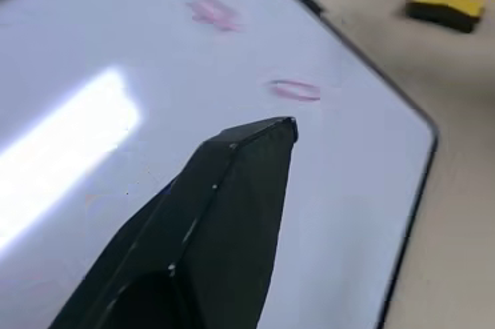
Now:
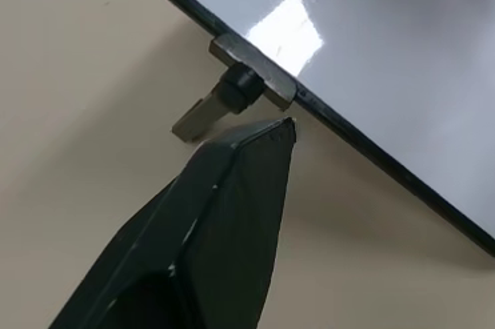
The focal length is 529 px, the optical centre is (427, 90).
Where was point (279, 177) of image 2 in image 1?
on the gripper
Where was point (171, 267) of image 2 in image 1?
on the gripper
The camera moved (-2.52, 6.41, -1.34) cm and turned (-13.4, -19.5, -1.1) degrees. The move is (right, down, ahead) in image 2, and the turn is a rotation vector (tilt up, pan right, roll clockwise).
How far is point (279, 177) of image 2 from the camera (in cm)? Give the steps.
Match in image 1: it moves with the camera, so can't triangulate
Estimated depth ≈ 9.6 cm
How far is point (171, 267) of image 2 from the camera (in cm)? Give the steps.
Match in image 1: it moves with the camera, so can't triangulate
Estimated depth ≈ 5.7 cm
